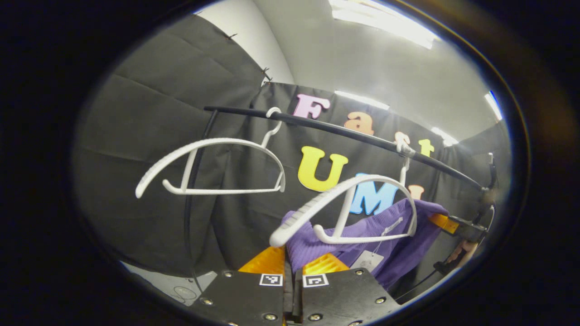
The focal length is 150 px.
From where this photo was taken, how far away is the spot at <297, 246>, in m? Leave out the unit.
0.098
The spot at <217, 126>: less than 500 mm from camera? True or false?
false
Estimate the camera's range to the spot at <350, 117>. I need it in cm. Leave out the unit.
109.1
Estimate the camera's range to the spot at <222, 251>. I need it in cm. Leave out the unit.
82.2
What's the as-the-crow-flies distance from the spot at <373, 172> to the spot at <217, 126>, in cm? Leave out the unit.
119.4
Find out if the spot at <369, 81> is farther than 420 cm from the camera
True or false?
false
